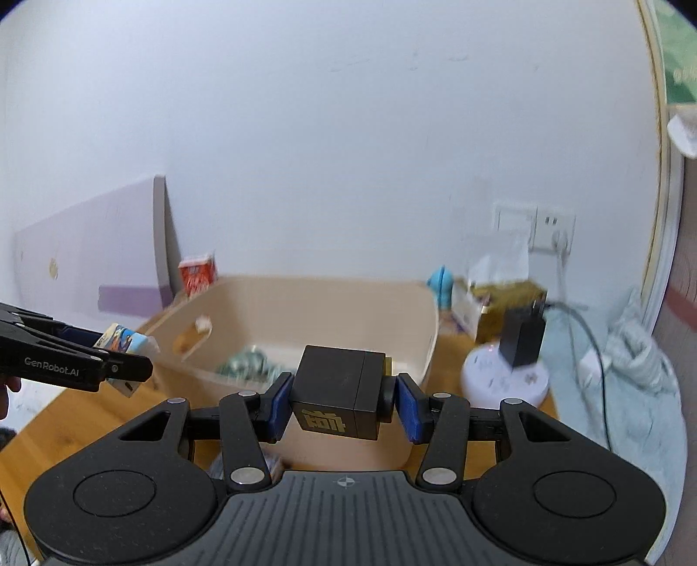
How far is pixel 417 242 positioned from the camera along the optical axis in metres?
0.625

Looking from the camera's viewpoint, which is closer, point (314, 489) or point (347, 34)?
point (314, 489)

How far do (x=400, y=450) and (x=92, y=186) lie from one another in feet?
3.862

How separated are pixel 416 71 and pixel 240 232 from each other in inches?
20.60

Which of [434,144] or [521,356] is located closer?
[521,356]

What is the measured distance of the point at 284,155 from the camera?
61.7 cm

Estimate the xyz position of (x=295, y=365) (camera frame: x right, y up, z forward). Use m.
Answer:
(-0.067, -0.081, 0.437)

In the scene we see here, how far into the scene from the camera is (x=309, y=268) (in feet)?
2.361

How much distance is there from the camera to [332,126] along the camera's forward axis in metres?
0.565

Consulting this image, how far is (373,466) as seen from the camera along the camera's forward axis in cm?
25.2

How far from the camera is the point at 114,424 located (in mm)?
334

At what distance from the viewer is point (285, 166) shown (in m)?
0.628

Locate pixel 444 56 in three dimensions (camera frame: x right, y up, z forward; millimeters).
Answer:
(181, 454, 443)

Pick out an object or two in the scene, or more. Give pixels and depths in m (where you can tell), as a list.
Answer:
- gold box (508, 304)
- tissue pack (123, 341)
- black charger (523, 332): 0.321 m

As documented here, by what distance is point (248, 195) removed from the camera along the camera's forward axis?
678mm

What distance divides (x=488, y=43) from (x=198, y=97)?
63.3 centimetres

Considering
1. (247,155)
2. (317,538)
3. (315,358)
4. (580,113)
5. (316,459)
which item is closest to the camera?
(317,538)

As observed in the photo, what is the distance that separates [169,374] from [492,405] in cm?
32.7
